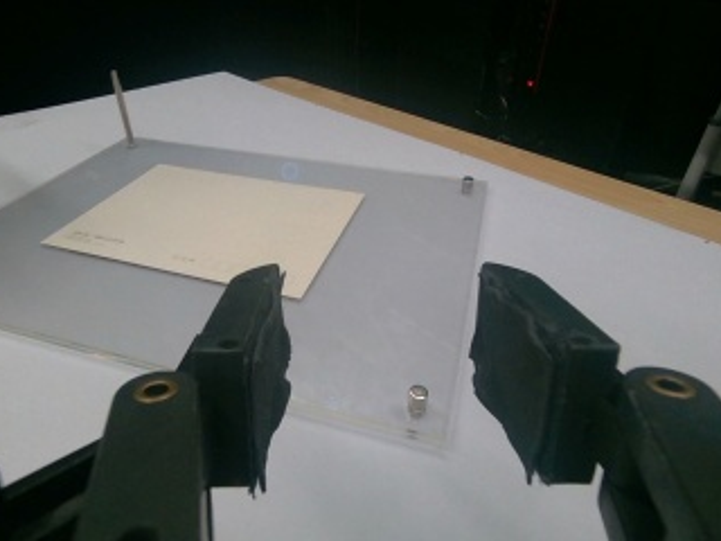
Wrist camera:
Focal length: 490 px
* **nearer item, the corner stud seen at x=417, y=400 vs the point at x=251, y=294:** point at x=251, y=294
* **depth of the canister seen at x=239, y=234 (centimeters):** no canister in view
